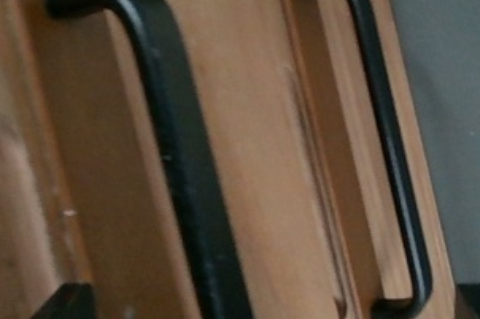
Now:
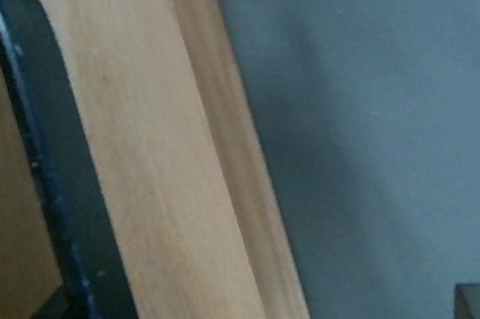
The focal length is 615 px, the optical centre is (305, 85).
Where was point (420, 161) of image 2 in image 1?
out of view
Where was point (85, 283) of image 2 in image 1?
on the gripper
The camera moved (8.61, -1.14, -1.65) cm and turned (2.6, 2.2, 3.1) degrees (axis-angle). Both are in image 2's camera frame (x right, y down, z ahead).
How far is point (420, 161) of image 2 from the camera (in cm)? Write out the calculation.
Same point in image 1: out of view, so can't triangulate
Depth ≈ 38.4 cm
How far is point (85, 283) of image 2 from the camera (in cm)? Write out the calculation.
Same point in image 1: it moves with the camera, so can't triangulate
Depth ≈ 12.2 cm
